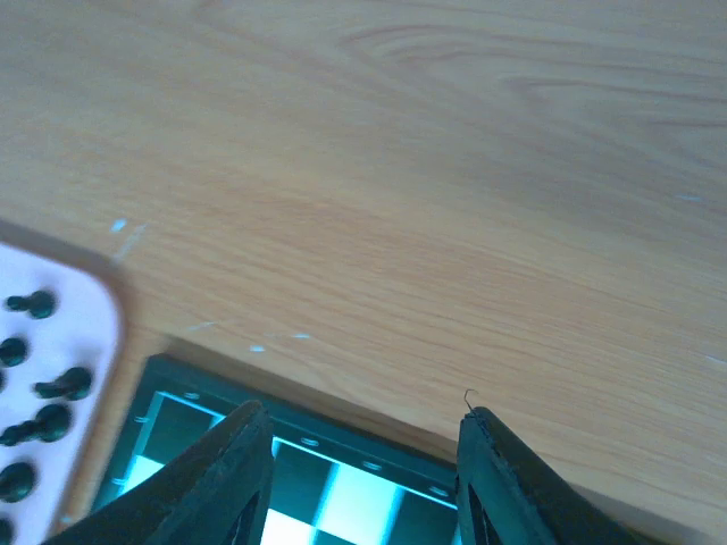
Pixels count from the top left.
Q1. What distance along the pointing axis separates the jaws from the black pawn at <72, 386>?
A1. 10.7 centimetres

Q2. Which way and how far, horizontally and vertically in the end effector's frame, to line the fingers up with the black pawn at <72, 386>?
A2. 15.5 centimetres left; 8.2 centimetres down

